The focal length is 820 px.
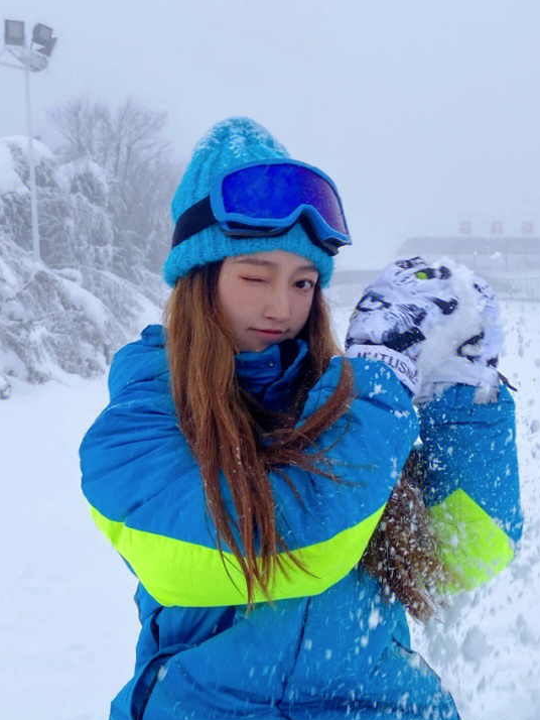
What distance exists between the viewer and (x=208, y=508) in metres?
1.43

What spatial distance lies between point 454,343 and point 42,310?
12154 millimetres

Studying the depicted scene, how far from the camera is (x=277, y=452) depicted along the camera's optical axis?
149 cm

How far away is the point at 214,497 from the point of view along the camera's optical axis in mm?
1426

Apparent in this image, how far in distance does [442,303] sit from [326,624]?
2.30 ft

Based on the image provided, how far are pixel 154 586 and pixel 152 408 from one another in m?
0.34

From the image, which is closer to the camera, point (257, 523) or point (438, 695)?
point (257, 523)

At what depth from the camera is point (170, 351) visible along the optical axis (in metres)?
1.65

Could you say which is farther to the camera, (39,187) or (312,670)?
(39,187)

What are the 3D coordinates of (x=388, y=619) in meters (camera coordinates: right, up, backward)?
(0.26, -0.57, -1.76)

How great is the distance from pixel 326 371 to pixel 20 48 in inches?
524

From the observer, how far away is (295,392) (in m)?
1.75

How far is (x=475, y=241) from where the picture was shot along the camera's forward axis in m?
4.07

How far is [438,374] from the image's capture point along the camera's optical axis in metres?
1.77

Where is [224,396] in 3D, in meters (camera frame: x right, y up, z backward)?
(-0.09, -0.07, -1.54)

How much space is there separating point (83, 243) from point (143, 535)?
1498 centimetres

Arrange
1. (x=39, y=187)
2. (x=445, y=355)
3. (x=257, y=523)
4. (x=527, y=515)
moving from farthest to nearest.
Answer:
(x=39, y=187) > (x=527, y=515) > (x=445, y=355) > (x=257, y=523)

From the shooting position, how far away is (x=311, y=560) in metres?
1.46

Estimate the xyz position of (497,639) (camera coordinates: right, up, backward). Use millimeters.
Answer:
(816, -1005, -2872)

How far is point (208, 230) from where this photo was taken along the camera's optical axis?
166cm

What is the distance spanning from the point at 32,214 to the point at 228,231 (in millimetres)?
13147

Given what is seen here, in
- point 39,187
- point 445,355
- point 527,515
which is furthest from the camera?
point 39,187
